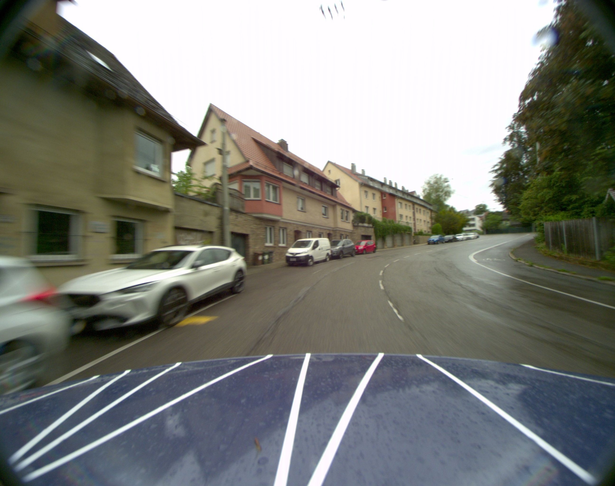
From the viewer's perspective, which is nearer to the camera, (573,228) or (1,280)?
(1,280)

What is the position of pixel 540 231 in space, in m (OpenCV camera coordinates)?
(16.87, -1.02, 15.70)

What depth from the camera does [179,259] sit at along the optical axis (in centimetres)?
507

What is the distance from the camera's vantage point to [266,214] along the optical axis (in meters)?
15.1

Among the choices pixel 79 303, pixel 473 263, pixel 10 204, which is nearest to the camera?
pixel 79 303

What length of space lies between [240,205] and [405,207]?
4470cm

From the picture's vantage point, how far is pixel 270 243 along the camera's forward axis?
17.0 meters

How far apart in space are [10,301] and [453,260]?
1767 cm

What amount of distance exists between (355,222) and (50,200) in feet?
83.9

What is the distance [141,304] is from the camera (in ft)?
11.5

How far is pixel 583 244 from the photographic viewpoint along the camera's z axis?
9.61m

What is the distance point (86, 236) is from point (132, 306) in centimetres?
440

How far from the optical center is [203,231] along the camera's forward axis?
10.7 m

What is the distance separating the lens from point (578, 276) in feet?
26.6

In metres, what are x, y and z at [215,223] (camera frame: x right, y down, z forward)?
(-4.97, -1.16, 11.54)

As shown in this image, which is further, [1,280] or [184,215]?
[184,215]

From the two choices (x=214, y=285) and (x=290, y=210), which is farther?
(x=290, y=210)

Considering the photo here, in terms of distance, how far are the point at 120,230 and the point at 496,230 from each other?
331 feet

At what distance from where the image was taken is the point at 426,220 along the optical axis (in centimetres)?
5889

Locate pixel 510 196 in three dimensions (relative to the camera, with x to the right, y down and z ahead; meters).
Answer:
(24.44, -5.95, 26.24)

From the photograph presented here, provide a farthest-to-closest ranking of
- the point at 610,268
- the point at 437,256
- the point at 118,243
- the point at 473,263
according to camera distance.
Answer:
the point at 437,256
the point at 473,263
the point at 610,268
the point at 118,243

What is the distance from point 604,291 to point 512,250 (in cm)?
1006

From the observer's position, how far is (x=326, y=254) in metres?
16.2
